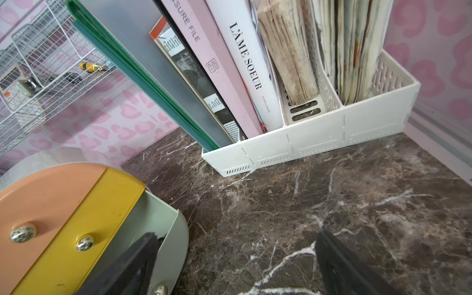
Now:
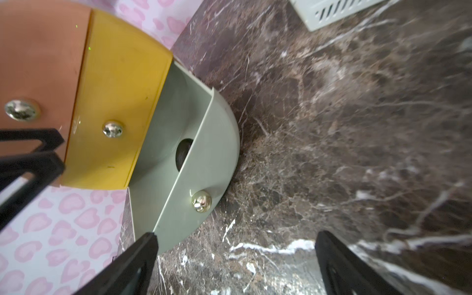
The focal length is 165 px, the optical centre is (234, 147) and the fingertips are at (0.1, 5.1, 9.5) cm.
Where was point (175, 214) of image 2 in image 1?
out of view
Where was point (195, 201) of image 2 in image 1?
[155, 292]
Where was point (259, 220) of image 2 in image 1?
out of view
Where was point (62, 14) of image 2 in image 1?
[88, 170]
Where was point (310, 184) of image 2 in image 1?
[231, 259]
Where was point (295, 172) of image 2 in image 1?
[223, 254]
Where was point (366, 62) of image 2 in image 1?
[245, 194]
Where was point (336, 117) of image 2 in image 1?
[238, 219]
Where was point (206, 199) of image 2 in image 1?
[163, 289]
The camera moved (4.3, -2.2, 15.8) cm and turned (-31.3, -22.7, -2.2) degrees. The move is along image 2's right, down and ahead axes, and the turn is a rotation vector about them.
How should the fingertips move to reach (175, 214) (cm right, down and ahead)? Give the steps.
In image 1: out of view, so can't triangulate
Depth ≈ 18.3 cm
Right of the camera ≈ -6.5 cm
Down from the camera ≈ 6.9 cm
Offset = (right, down, depth) − fingertips = (-6.5, 6.9, 18.3) − (0.1, 5.1, 9.5) = (-6.6, 1.8, 8.8) cm
Between the fingers? no
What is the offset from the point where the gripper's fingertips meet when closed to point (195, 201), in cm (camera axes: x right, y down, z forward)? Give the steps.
In image 1: (155, 292)
Lens distortion: small
Corrected for the turn = (155, 292) rotated by (31.3, 22.7, 2.2) degrees = (233, 169)
Shift in x = 233 − 195 = 38 px
Pixels from centre = 233 − 234 = -1 px
Depth = (focal length × move right − pixels from centre × move ahead) / shift = (165 × 4.3 − (-1) × 15.8) / 38 = (709.5 − (-15.8)) / 38 = 725.3 / 38 = 19.1 cm
Right of the camera ≈ -4.4 cm
Down from the camera ≈ 5.8 cm
Offset = (right, down, depth) − fingertips = (-4.4, 5.8, 19.1) − (0.1, 5.1, 9.5) = (-4.5, 0.7, 9.6) cm
Between the fingers? no
